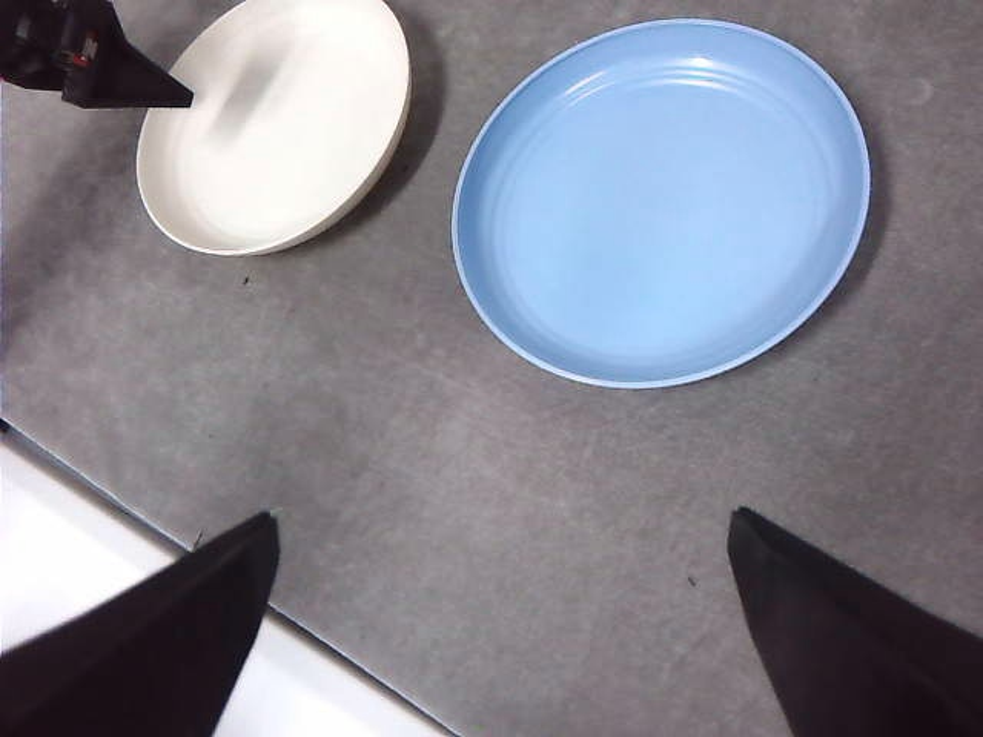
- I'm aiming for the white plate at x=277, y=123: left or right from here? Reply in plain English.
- Left.
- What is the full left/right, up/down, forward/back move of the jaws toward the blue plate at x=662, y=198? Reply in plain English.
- 82mm to the right, 23mm up and 264mm forward to get there.
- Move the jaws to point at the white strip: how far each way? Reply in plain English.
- Shift it 257mm to the left and 182mm down.
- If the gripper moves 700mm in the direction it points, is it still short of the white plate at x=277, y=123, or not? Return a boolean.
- false
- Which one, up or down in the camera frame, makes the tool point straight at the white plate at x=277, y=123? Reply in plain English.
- Should be up.
